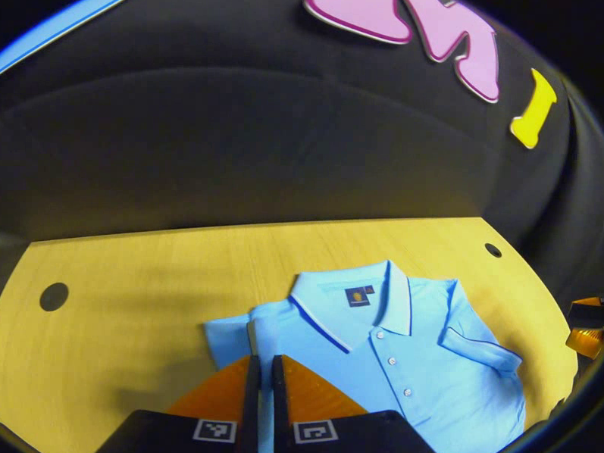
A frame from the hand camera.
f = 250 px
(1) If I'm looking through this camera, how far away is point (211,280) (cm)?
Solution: 27.4 cm.
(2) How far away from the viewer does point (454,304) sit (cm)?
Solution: 28.5 cm.
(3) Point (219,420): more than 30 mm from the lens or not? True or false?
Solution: True.
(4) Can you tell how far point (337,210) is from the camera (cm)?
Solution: 38.2 cm.
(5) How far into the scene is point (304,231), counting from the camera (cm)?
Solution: 38.1 cm.
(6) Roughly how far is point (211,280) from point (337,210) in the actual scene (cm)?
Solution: 22.1 cm.
